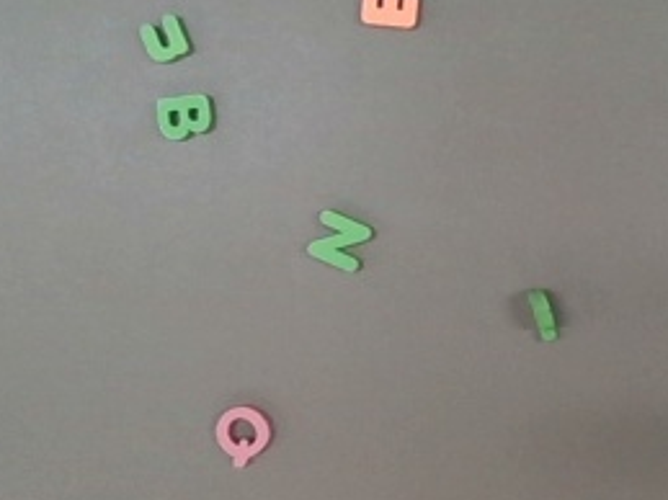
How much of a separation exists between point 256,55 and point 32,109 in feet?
0.460

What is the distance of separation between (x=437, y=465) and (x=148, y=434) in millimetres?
182

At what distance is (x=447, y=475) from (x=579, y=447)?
0.273 feet

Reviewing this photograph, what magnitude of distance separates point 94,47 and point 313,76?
13.2cm

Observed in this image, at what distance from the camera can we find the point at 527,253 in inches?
23.34

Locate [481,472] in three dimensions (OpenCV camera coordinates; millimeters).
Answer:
(92, 138, 607)

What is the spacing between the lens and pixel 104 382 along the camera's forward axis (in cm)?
63.6

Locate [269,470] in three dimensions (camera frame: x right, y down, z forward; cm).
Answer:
(-3.9, 13.8, 62.6)

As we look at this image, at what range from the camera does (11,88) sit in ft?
2.067

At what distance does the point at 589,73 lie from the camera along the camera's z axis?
0.580m

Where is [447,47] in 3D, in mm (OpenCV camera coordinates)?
(68, -118, 590)

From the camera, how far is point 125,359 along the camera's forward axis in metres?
0.634

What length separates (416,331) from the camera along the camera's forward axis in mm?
606

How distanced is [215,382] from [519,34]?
27.9 cm

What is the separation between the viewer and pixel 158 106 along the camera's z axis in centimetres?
61.4

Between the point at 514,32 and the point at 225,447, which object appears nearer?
the point at 514,32

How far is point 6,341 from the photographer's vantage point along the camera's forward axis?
0.643m

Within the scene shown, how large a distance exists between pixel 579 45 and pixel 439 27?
82 millimetres

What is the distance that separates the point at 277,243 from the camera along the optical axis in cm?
61.4
